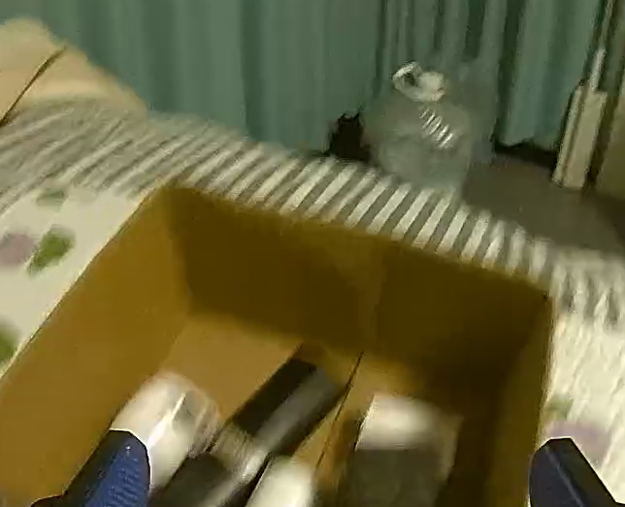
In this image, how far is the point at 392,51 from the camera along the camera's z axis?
217.1 centimetres

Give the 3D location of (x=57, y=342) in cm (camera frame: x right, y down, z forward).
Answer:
(-11.9, 4.0, 25.9)

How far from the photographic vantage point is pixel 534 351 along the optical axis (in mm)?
275

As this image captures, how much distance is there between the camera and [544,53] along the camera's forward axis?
191.1 centimetres

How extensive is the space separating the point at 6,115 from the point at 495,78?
1687 millimetres

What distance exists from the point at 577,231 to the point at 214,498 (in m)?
1.738

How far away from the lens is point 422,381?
35.3 cm

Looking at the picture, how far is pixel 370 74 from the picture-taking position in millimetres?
2208

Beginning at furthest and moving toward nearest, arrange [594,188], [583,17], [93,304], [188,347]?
[594,188] → [583,17] → [188,347] → [93,304]

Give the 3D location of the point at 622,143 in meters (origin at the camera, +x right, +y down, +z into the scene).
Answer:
(1.062, -0.389, 1.846)

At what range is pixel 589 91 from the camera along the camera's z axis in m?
1.837

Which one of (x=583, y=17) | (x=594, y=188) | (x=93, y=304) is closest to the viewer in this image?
(x=93, y=304)

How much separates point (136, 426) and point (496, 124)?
204.2cm

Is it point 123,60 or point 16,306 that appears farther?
point 123,60

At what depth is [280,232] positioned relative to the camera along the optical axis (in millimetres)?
318

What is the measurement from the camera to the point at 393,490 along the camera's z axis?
0.247m

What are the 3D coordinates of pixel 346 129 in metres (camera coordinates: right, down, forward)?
(0.118, -0.433, 2.055)

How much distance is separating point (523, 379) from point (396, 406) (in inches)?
3.38

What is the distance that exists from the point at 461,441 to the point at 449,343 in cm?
5.7

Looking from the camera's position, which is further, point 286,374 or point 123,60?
point 123,60

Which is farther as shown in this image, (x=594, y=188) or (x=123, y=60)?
(x=594, y=188)

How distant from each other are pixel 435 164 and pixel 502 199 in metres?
0.479

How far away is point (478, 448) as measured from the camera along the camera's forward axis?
1.046ft
